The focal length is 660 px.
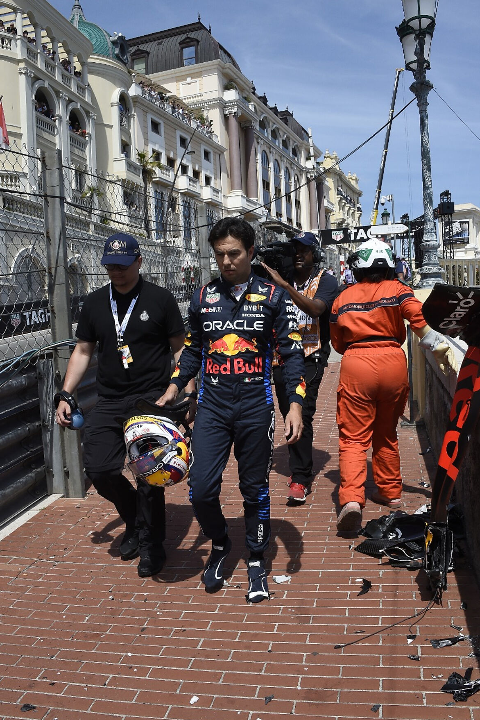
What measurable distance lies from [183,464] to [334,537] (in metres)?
1.45

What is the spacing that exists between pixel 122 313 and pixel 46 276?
1.55 meters

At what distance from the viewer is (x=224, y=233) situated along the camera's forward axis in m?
3.70

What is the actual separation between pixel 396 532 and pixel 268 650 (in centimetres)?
140

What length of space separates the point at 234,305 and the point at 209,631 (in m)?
1.77

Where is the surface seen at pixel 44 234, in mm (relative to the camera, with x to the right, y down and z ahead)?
(-1630, -1047, 5495)

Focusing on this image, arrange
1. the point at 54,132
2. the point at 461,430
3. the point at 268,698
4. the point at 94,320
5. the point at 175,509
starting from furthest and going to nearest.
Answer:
1. the point at 54,132
2. the point at 175,509
3. the point at 94,320
4. the point at 461,430
5. the point at 268,698

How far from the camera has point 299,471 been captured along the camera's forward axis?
17.7 feet

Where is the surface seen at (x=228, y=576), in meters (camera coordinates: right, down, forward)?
(-0.07, 1.34, 4.10)

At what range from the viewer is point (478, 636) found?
3.16 m

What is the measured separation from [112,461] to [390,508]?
2.19m

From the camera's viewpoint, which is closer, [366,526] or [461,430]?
[461,430]

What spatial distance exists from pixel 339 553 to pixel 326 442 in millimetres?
3236

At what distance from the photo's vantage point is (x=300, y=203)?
71.6 metres

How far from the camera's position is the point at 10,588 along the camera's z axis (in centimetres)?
410

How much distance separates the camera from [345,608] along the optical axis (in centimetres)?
357

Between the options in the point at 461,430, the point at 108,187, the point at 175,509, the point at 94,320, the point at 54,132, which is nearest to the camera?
the point at 461,430

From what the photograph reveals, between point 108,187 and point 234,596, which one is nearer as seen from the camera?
point 234,596

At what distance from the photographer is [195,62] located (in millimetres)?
49068

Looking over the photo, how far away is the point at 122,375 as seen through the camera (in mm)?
4291

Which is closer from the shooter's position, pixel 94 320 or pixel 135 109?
pixel 94 320

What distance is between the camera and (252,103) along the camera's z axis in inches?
2077

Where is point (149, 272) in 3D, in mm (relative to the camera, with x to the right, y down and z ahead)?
(-1014, -980, 7393)
